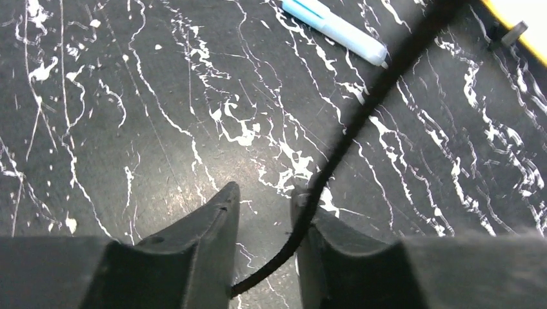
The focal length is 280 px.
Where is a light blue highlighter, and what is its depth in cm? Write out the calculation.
Pixel: (365, 43)
Endpoints: (331, 38), (343, 19)
Size in the image = sqrt((343 - 331)^2 + (38 - 19)^2) = 22 px
Actual size ≈ 2.2 cm
Depth = focal length * actual size / size in the image = 280 * 2.2 / 22 = 28.0 cm
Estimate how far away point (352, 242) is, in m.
0.07
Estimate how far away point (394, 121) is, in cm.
28.3
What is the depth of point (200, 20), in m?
0.25
